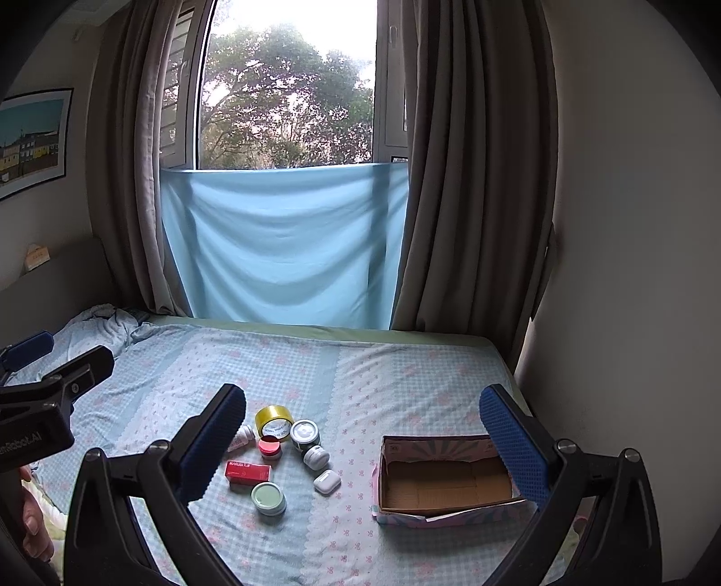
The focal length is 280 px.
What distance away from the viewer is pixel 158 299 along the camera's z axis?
1039 millimetres

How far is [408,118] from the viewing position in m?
0.814

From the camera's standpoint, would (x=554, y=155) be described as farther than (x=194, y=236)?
No

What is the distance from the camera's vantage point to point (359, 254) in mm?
1148

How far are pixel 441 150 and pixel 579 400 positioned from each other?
892 millimetres

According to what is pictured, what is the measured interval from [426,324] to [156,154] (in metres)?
1.446

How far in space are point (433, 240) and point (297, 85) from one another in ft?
3.055

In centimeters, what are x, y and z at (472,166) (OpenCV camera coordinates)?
(36.0, -44.6, 76.3)

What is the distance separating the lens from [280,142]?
104.5 cm

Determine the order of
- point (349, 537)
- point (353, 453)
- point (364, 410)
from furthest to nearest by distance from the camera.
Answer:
1. point (364, 410)
2. point (353, 453)
3. point (349, 537)

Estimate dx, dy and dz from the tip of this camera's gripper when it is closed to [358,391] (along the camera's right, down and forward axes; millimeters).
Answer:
(-10, 206, 623)

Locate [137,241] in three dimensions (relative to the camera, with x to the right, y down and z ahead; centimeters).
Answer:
(-107.1, -30.2, 97.8)

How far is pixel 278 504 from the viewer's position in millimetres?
426

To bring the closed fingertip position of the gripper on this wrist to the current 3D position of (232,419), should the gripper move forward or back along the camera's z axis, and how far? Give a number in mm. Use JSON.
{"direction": "back", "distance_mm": 33}

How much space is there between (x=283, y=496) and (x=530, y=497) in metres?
0.545

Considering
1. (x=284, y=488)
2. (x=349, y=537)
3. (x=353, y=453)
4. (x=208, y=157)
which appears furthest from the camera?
(x=208, y=157)

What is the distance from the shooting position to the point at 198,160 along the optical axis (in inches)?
41.83

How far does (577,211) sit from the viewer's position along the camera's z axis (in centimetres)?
63.3

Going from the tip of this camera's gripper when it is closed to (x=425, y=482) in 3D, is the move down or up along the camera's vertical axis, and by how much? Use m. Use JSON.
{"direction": "down", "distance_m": 0.344}

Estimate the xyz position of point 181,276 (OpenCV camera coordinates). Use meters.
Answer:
(-0.929, -0.147, 1.216)

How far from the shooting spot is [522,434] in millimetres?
78

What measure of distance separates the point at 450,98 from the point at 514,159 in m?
0.288

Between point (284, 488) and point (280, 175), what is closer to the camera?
point (284, 488)

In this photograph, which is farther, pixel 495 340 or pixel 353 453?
pixel 495 340

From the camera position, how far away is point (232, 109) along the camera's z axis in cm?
96.8

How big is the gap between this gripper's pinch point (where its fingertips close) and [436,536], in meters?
0.506

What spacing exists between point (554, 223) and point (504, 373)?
0.547 metres
